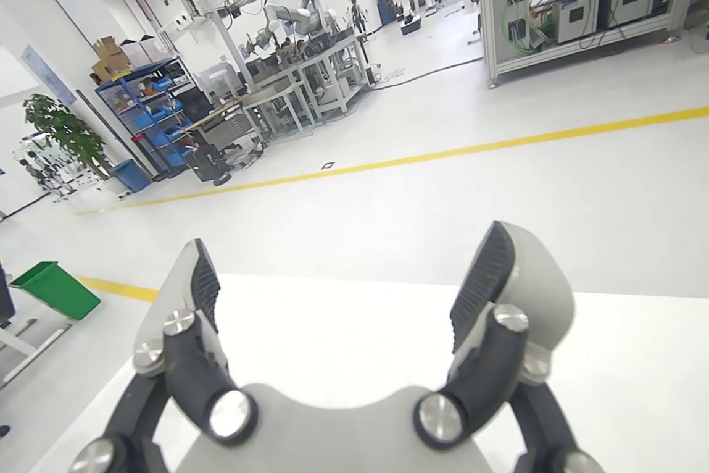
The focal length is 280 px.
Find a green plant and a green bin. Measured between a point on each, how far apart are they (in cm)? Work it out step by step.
Green plant: at (52, 118), depth ≈ 409.4 cm
Green bin: at (46, 281), depth ≈ 197.7 cm
Difference across the image ≈ 291.0 cm
Depth difference = 409.4 - 197.7 = 211.7 cm
Straight-line distance = √(difference across the image² + depth difference²) = √(291.0² + 211.7²) = 359.9 cm
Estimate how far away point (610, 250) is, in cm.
102.4
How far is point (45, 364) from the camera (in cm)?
183.3
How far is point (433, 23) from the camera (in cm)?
579.3
